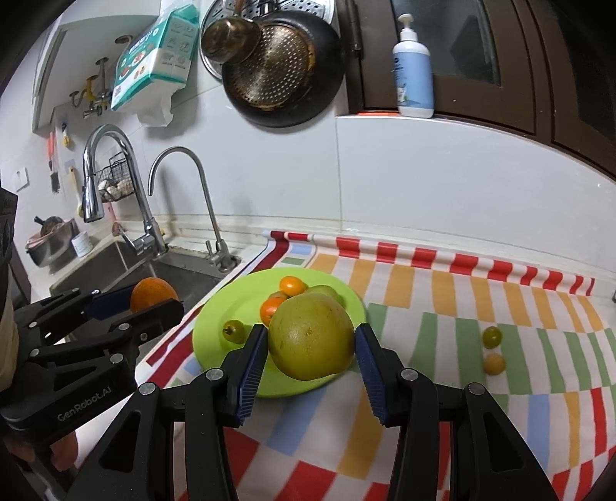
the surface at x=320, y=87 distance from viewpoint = 27.8 cm
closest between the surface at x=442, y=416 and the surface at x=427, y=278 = The surface at x=442, y=416
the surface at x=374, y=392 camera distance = 7.8 cm
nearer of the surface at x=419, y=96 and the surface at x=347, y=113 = The surface at x=419, y=96
